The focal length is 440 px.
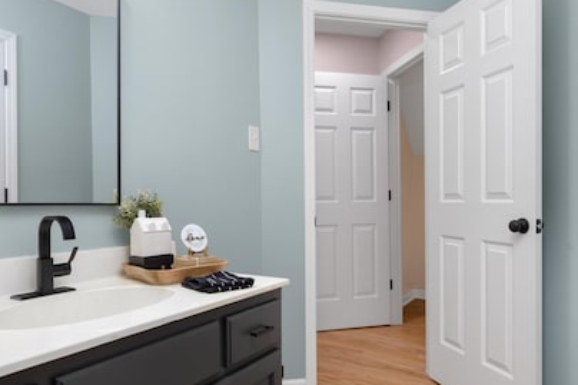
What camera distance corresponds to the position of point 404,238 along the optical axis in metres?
4.13

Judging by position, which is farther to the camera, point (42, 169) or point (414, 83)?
point (414, 83)

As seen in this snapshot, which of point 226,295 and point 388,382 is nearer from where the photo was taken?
point 226,295

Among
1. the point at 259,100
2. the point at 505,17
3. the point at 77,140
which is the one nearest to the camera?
the point at 77,140

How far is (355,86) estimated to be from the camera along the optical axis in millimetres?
3497

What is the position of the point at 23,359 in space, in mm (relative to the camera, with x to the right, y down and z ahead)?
(-433, 274, 715)

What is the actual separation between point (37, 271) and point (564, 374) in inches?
80.1

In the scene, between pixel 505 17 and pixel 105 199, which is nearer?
pixel 105 199

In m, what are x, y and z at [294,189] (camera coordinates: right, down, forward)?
(0.03, -0.01, 2.27)

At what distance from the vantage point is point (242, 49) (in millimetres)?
2150

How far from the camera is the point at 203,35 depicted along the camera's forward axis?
1.94 m

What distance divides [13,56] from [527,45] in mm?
1833

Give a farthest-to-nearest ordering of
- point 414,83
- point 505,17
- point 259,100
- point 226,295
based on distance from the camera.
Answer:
point 414,83, point 259,100, point 505,17, point 226,295

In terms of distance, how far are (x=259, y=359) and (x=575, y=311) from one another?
1338mm

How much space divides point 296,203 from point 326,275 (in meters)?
1.27

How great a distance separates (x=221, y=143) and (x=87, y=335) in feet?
4.16

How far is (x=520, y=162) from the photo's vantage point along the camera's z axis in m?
1.82

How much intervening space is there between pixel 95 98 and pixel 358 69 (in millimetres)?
2726

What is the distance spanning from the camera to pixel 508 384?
1850mm

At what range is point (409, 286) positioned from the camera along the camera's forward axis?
4.21 m

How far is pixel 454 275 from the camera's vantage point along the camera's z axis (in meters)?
2.24

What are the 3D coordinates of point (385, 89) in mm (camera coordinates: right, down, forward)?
(782, -826, 3555)

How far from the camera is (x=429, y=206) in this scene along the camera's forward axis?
2437 millimetres
